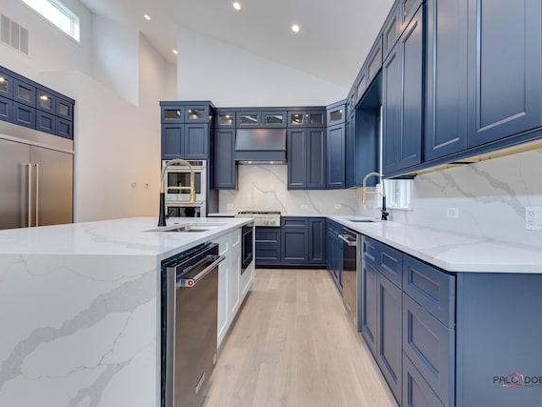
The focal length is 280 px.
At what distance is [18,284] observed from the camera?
1102 mm

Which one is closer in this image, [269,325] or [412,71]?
[412,71]

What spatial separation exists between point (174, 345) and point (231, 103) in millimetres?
4931

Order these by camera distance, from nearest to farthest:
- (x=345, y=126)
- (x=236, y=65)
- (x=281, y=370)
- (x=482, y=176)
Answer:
(x=482, y=176), (x=281, y=370), (x=345, y=126), (x=236, y=65)

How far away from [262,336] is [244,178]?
3.33 meters

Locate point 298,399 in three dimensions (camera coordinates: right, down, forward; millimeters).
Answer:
(160, 1123, 1579)

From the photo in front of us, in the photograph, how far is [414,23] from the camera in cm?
179

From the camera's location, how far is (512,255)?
1.03 m

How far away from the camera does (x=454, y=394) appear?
0.92m

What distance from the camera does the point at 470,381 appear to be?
2.99 feet

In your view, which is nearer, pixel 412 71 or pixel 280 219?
pixel 412 71

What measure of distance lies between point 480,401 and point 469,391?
5cm

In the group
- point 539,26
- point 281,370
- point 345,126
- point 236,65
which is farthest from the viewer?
point 236,65

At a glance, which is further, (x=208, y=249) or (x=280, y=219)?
(x=280, y=219)

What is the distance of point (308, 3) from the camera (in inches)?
131

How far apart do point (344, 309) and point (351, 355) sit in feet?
2.88

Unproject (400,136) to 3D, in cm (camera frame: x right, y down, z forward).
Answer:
(99, -51, 209)

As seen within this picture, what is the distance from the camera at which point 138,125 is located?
246 inches

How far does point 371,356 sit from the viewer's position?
197 cm

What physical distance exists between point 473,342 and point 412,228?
1405mm

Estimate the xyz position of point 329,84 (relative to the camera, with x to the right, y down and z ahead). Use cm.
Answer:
(109, -221, 512)

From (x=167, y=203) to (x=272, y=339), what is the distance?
3265mm

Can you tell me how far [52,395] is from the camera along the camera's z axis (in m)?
1.08
